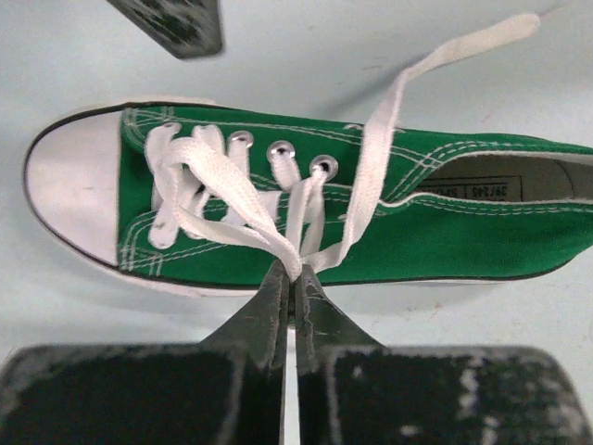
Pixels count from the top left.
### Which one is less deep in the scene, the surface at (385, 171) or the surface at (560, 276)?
surface at (385, 171)

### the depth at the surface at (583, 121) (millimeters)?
193

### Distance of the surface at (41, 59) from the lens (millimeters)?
225

